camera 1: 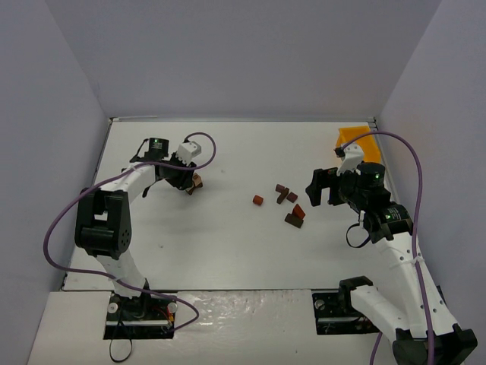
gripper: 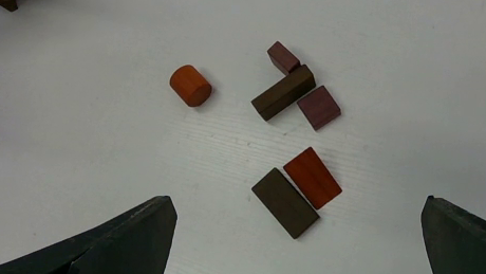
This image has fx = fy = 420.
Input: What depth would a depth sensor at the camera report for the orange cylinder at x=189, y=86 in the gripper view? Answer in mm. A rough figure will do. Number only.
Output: 382
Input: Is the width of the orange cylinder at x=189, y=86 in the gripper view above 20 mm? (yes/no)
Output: Yes.
